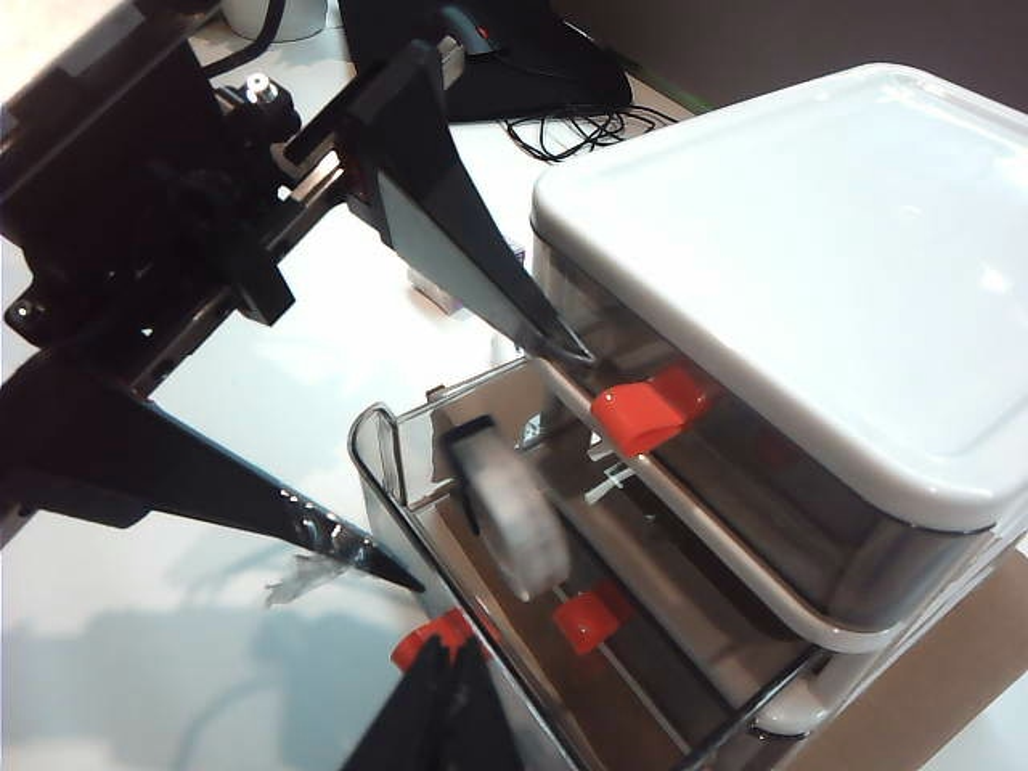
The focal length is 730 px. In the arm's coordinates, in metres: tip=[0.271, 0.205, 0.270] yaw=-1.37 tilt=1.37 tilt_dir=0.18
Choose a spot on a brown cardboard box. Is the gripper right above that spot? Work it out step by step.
Brown cardboard box: at (966, 662)
Where the gripper would land: (454, 676)
Offset right in the image ≈ 0.182 m
Offset up in the image ≈ 0.084 m
Image right, in the arm's axes = (cos(yaw), sin(yaw)) = (cos(-1.37), sin(-1.37)) = (0.199, -0.980)
Image up, in the arm's axes = (-sin(yaw), cos(yaw)) = (0.980, 0.199)
Move = offset right × image right + offset up × image up = 0.182 × (0.199, -0.980) + 0.084 × (0.980, 0.199) = (0.119, -0.162) m
Goal = tip + move = (0.271, 0.205) + (0.119, -0.162) = (0.390, 0.043) m
Length of the move = √(0.119² + (-0.162)²) = 0.201 m
Lined up (within 0.02 m)? 0.201 ≥ 0.02, so no
